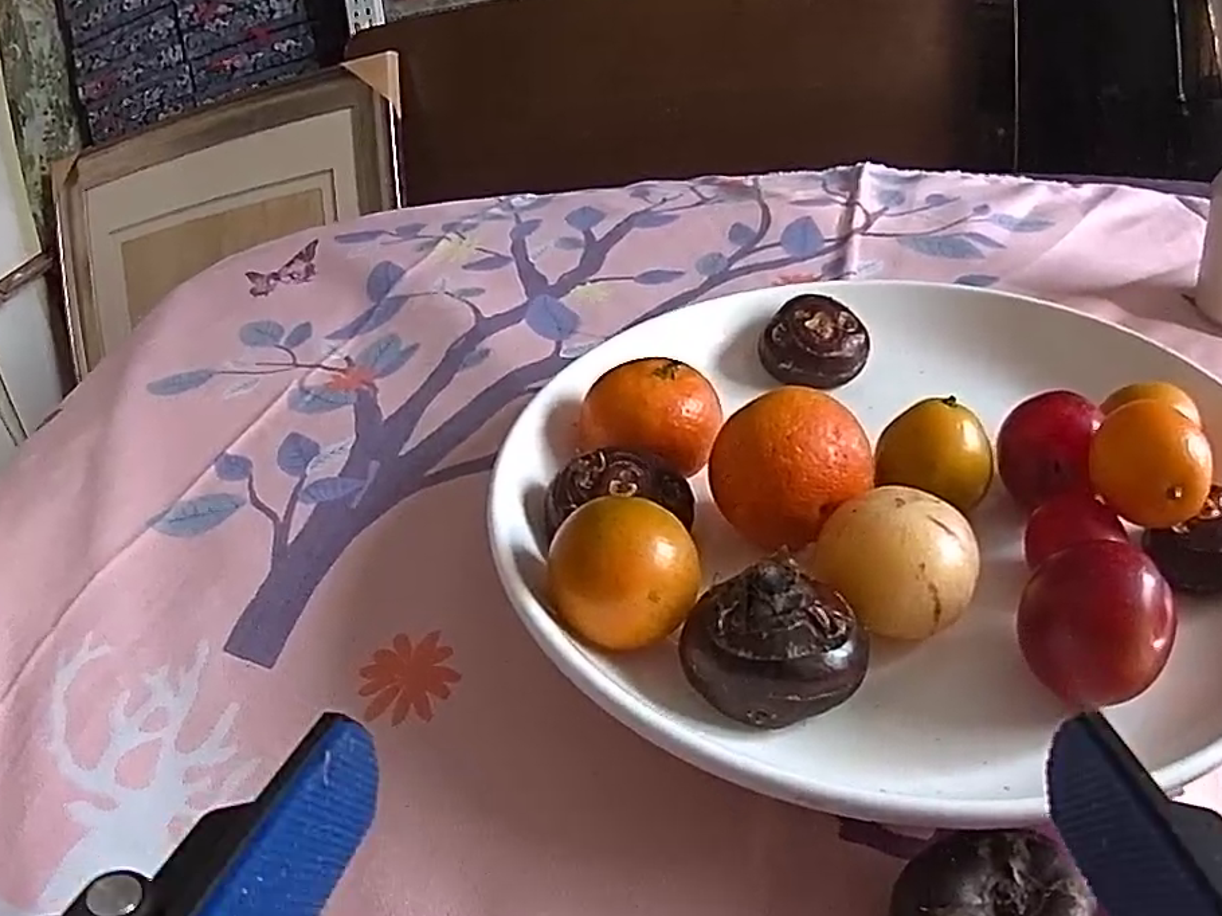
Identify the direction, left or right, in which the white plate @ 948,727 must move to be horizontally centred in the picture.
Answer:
Left
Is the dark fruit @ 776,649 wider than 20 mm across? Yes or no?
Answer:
Yes
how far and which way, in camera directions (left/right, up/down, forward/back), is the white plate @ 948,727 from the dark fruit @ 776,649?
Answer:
Right by 43 mm, then down by 22 mm, then forward by 8 mm
